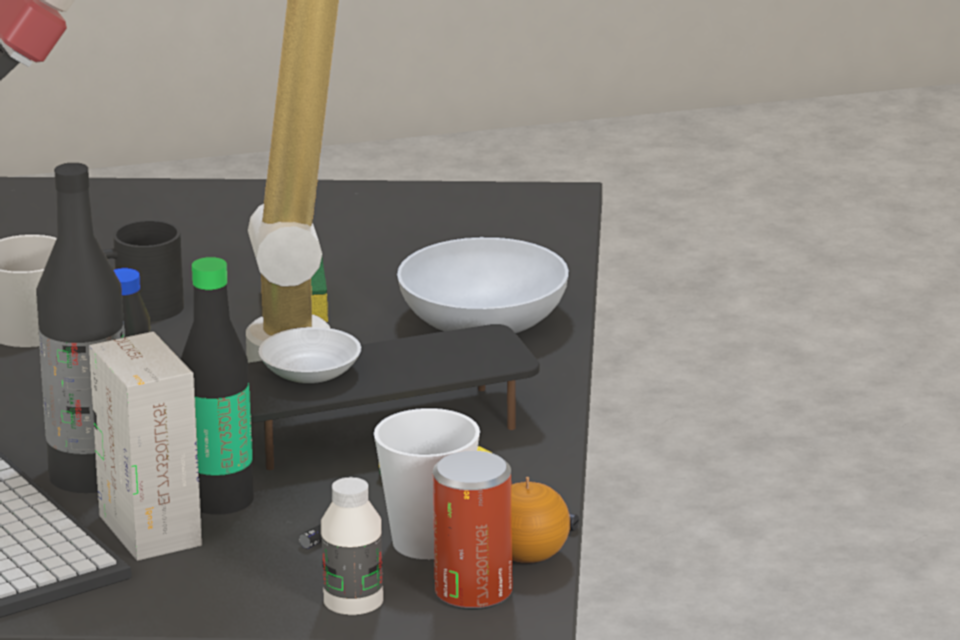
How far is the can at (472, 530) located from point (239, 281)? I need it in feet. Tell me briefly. The vector from the can at (472, 530) to point (239, 281) has a length of 2.4 feet.
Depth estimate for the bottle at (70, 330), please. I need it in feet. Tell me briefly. The bottle at (70, 330) is at a depth of 11.1 feet.
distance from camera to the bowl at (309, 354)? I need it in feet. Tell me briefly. The bowl at (309, 354) sits 11.7 feet from the camera.
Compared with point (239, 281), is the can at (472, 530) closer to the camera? yes
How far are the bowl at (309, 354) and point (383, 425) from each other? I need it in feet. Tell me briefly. The distance separating the bowl at (309, 354) and point (383, 425) is roughly 0.8 feet.
